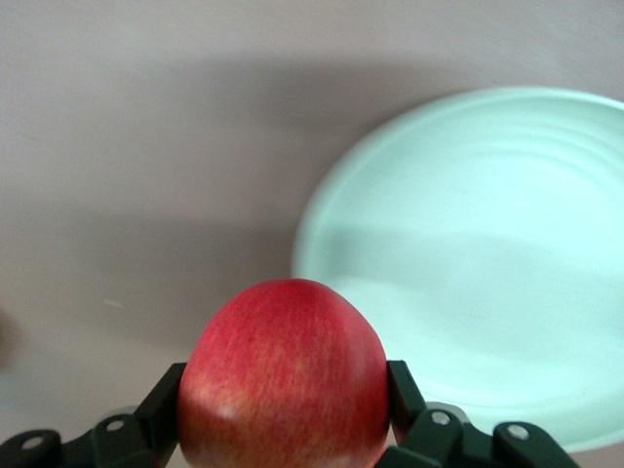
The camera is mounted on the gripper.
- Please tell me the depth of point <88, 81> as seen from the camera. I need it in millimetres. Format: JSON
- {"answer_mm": 262}
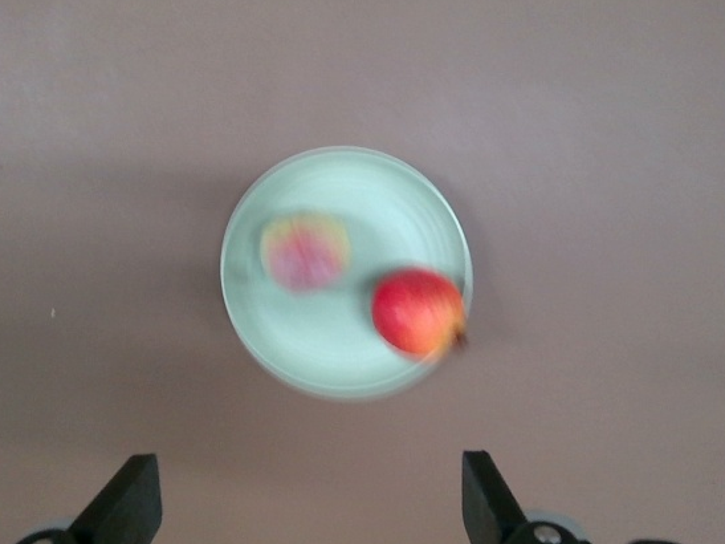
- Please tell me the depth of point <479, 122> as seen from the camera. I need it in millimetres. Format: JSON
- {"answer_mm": 455}
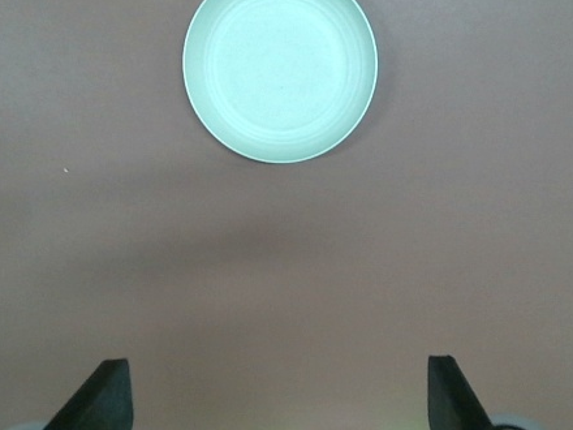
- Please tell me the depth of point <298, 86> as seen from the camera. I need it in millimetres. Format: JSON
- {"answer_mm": 596}
